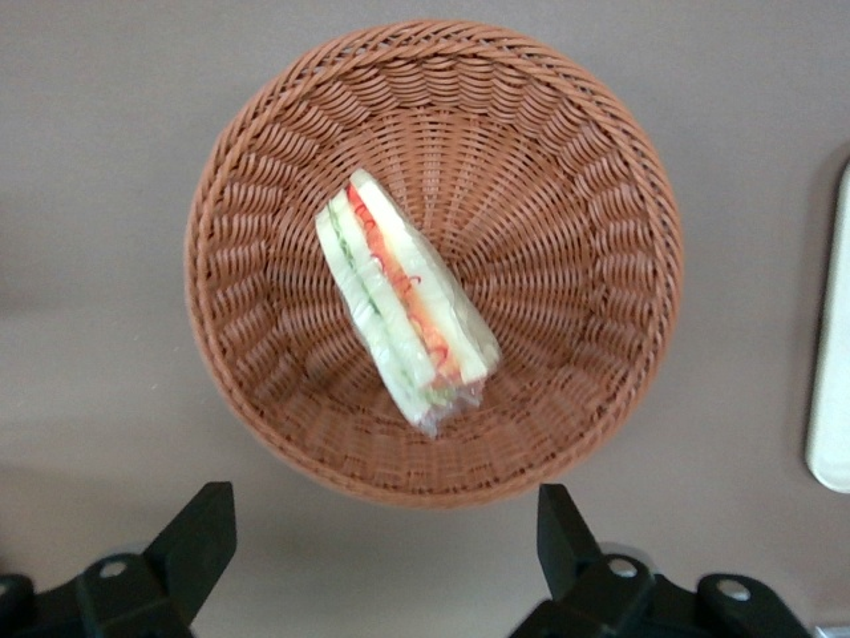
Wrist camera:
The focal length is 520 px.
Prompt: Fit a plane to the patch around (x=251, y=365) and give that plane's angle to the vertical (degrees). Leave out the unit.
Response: 31

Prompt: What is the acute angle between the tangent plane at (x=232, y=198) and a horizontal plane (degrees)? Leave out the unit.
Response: 62

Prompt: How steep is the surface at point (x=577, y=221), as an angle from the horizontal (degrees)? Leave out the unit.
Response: 4

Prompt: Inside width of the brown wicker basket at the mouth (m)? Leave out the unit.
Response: 0.273

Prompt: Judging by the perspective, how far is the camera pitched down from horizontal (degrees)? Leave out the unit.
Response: 74

